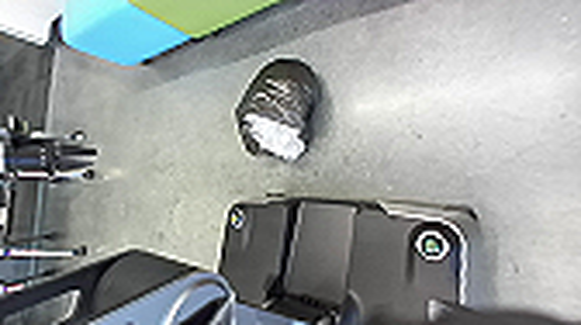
Longest visible extent of the black trash bag? (in m) Digits only.
0.34
What does the black trash bag measure across? (in m) Digits only.
0.22
